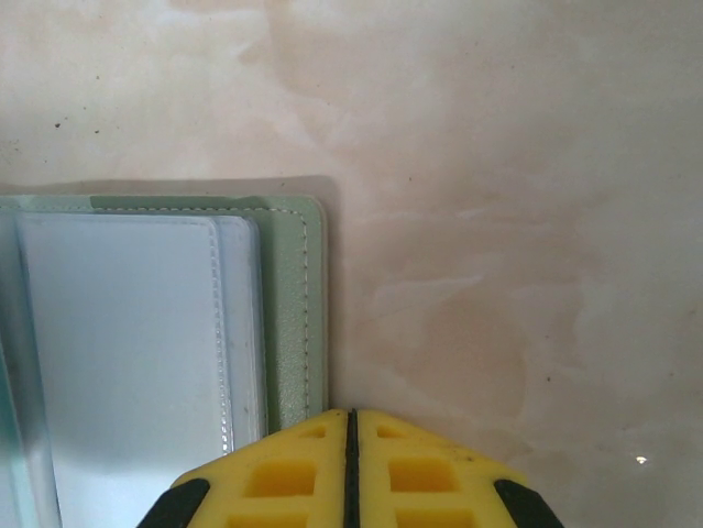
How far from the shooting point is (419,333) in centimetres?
8.6

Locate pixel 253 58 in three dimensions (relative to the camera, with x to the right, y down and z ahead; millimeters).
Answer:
(-20, -42, 88)

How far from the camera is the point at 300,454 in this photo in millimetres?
71

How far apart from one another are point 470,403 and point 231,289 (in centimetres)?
5.3

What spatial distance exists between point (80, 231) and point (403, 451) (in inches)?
3.26

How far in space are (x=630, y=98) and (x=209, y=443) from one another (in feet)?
0.34

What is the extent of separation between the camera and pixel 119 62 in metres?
0.10

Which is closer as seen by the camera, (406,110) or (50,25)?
(406,110)

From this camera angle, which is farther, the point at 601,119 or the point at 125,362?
the point at 125,362

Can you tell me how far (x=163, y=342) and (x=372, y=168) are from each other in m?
0.06

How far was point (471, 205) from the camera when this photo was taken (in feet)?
0.26

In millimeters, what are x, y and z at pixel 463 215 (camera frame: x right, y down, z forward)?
(21, -9, 80)

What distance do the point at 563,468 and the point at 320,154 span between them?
0.08 m

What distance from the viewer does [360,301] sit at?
0.09 m

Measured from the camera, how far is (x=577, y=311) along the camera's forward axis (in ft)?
0.25

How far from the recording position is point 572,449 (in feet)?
0.26

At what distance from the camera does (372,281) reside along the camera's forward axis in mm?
87

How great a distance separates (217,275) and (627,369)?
0.08 metres

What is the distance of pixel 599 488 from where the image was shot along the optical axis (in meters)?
0.08

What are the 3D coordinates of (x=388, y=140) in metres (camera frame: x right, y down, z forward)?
(0.007, -0.023, 0.082)

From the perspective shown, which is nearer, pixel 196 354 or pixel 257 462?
pixel 257 462
